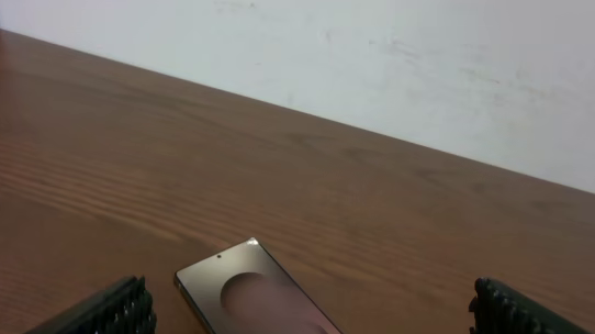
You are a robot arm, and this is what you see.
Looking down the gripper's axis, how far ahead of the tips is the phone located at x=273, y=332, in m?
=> About 0.105 metres.
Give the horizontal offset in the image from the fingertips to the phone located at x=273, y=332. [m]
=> From here, 0.032 metres left.
